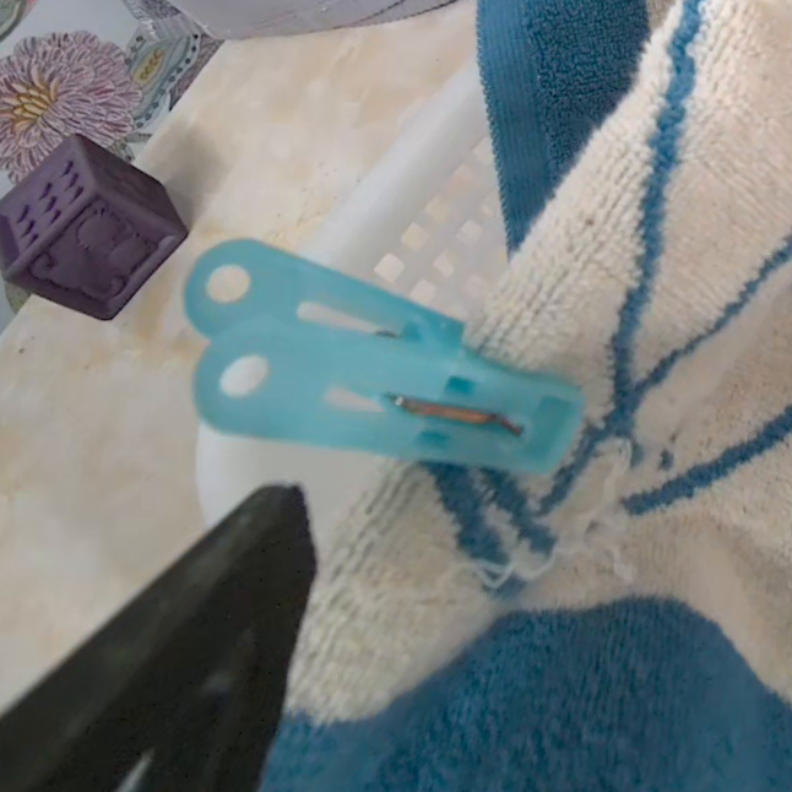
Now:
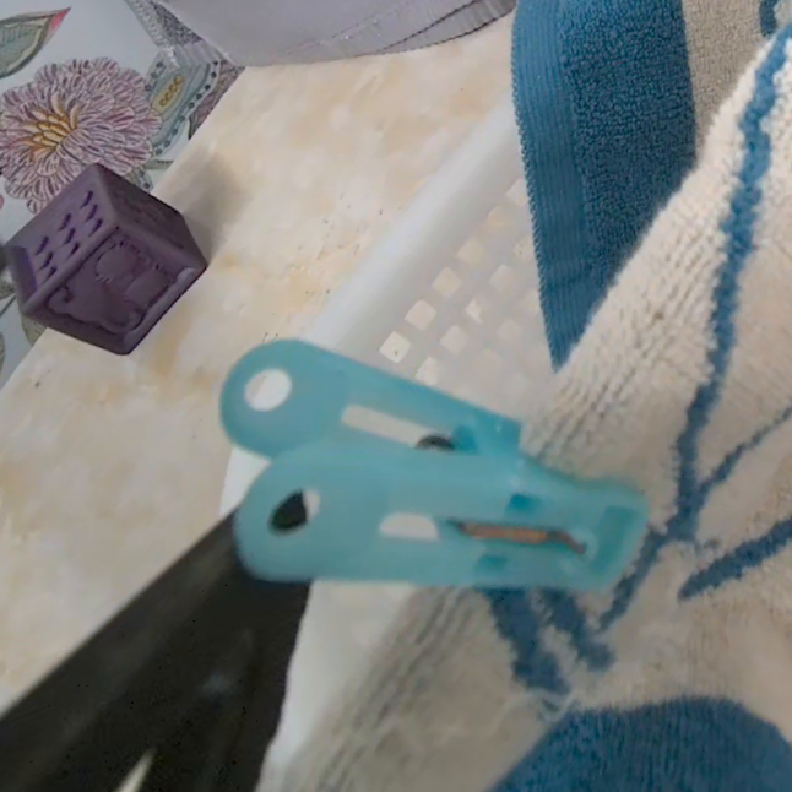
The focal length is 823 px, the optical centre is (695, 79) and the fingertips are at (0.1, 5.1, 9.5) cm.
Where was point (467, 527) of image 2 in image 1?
[409, 404]
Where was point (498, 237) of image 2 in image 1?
[465, 194]
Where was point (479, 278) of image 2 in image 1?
[447, 234]
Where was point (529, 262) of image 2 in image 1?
[495, 218]
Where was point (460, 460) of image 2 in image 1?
[403, 345]
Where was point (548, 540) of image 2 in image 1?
[487, 422]
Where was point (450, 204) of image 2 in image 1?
[417, 160]
